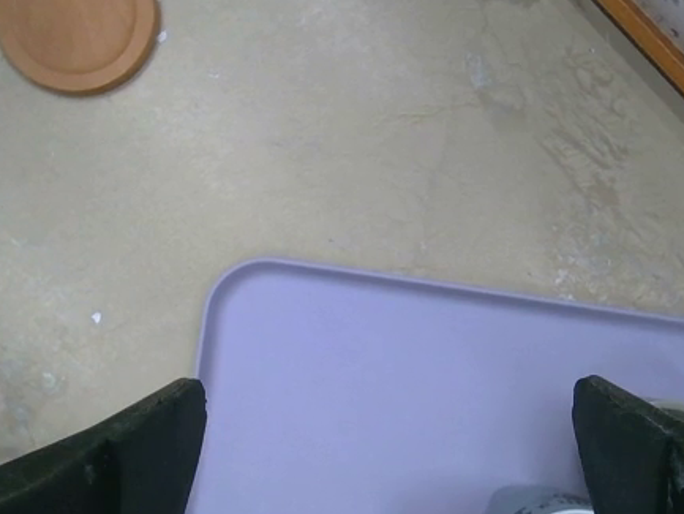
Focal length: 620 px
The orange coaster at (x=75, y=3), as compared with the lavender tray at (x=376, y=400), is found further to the left in the image.
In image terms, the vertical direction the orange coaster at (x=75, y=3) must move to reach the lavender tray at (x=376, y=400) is down.
